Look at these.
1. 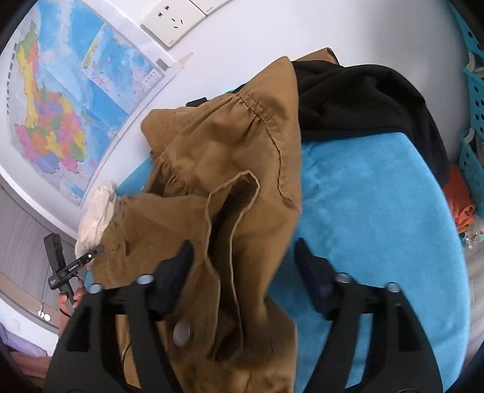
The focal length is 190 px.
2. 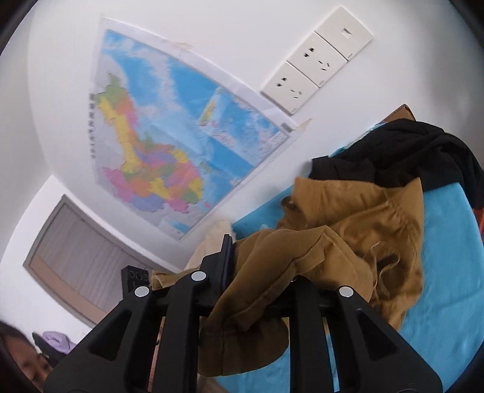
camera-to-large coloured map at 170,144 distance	499 mm
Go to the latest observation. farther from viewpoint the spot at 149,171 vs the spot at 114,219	the spot at 114,219
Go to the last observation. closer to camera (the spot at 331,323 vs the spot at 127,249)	the spot at 331,323
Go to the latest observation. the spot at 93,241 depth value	1290 mm
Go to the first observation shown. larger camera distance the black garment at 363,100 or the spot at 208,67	the spot at 208,67
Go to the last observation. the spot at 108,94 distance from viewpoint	400 mm
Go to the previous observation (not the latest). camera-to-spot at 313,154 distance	159 mm
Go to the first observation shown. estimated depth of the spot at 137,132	371 mm
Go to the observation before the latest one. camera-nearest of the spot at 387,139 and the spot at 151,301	the spot at 151,301
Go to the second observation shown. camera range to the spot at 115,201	896 mm
